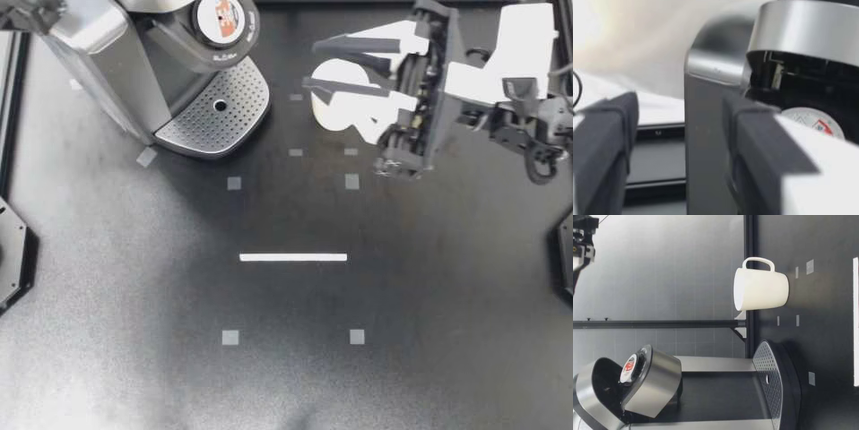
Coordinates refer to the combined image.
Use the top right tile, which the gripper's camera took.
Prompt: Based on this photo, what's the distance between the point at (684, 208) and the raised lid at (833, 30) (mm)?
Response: 448

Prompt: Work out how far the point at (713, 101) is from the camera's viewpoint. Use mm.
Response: 392

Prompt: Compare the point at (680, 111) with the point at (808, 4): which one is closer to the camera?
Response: point at (808, 4)

